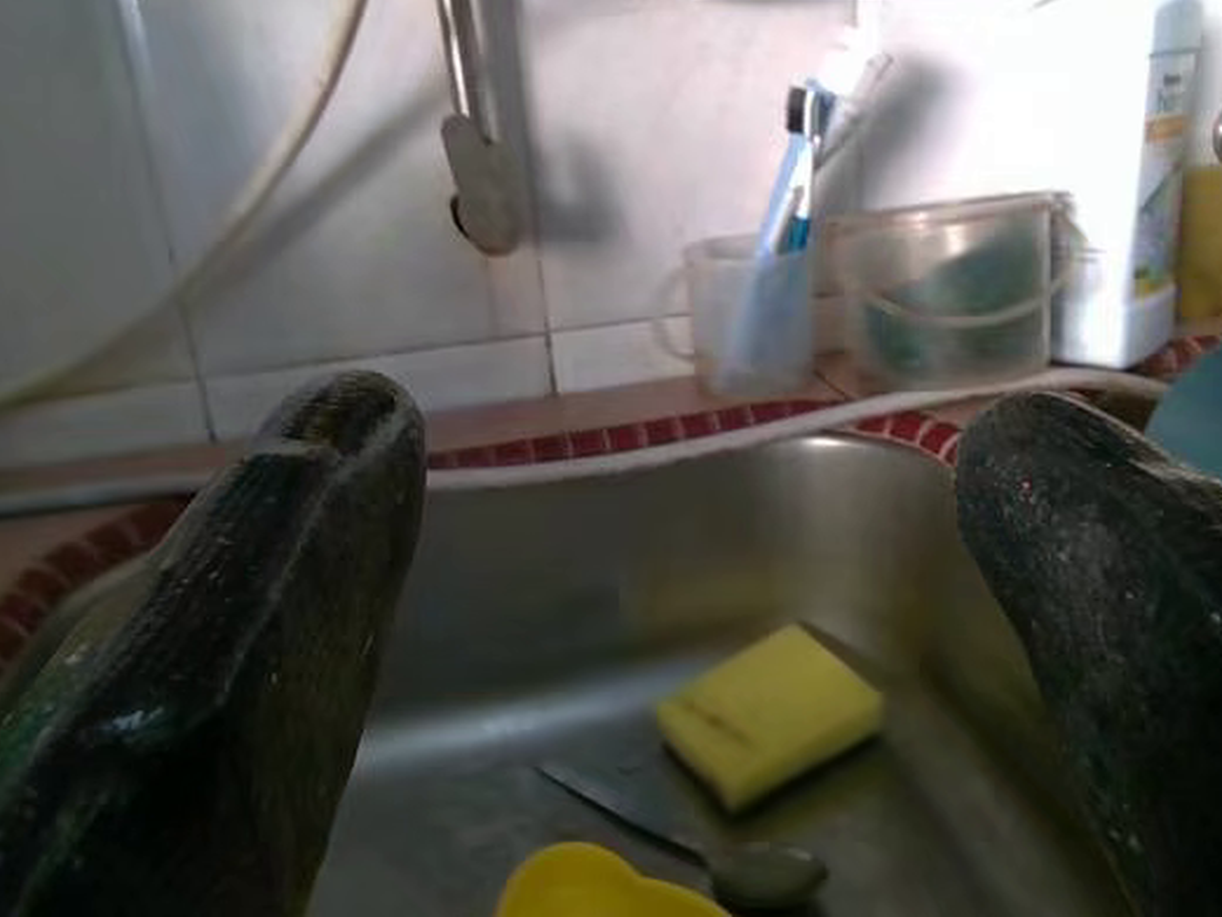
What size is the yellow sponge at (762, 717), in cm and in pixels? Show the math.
Real size ≈ 9.5 cm
Edges: (685, 763), (849, 668)
Size in pixels = sqrt((849 - 685)^2 + (763 - 668)^2) = 190 px
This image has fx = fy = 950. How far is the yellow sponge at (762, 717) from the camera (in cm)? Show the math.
Depth = focal length * real size / size in pixels = 950 * 9.5 / 190 = 47.5 cm
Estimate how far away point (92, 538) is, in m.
0.411
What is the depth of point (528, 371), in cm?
53.0
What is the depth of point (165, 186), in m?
0.467
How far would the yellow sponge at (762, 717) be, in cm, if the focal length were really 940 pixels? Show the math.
Depth = focal length * real size / size in pixels = 940 * 9.5 / 190 = 47.0 cm
